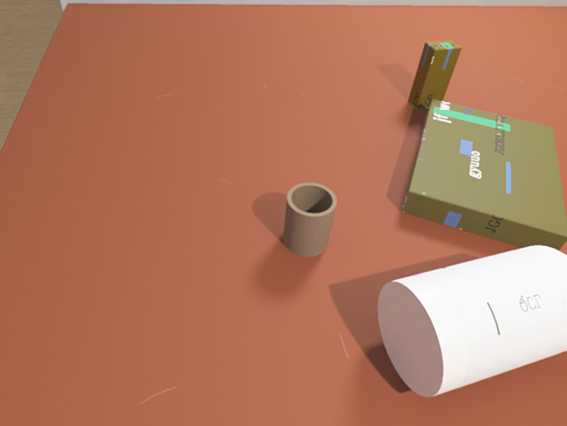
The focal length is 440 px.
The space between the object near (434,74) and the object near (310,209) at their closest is 23 cm.
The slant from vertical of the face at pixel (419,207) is 0 deg.
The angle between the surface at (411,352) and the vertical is 0 deg.
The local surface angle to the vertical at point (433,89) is 0 deg.
